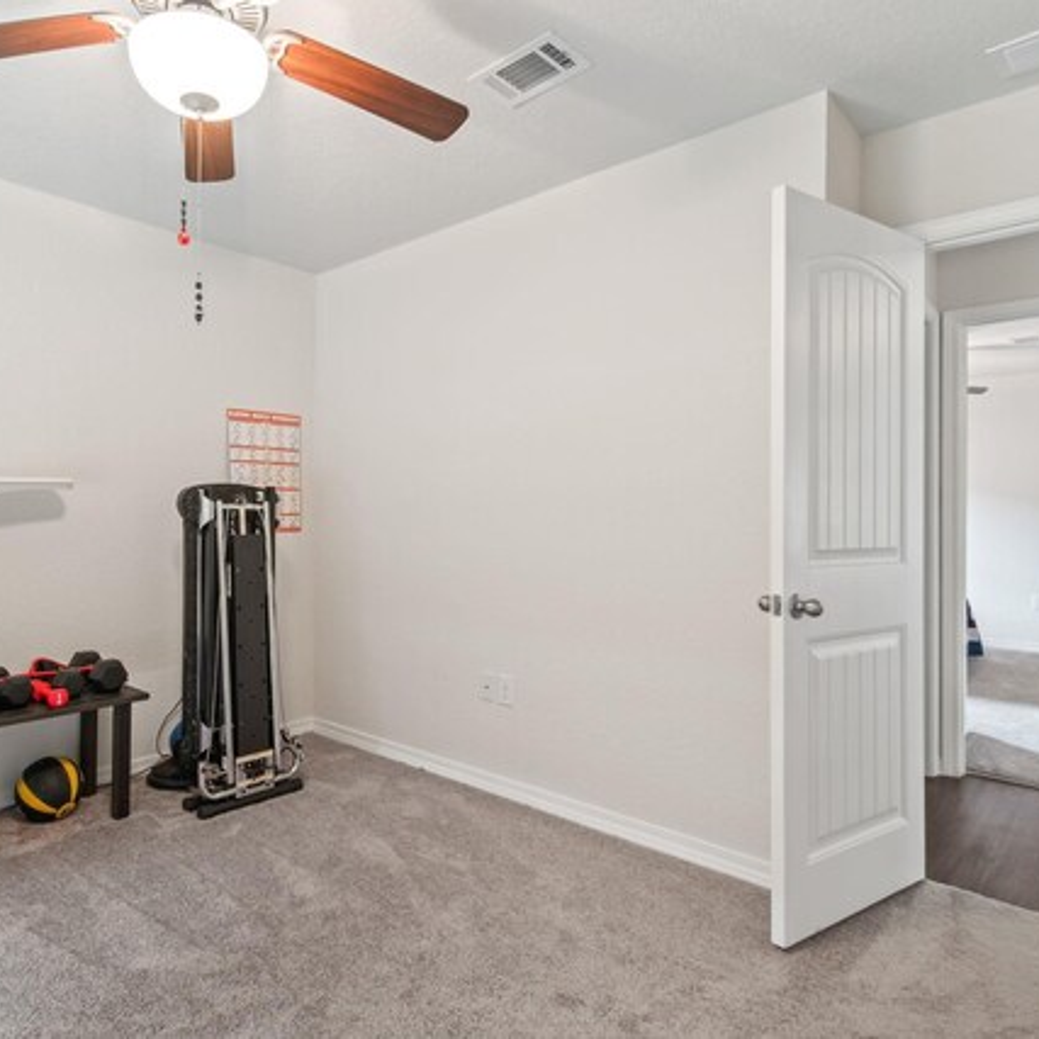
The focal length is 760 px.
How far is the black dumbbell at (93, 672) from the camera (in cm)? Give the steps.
Edge pixels: (66, 672), (127, 672)
Real size: about 23.8 cm
Size in pixels = 127 - 66 = 61 px
Distance = focal length * real size / size in pixels = 760 * 23.8 / 61 = 296.5 cm
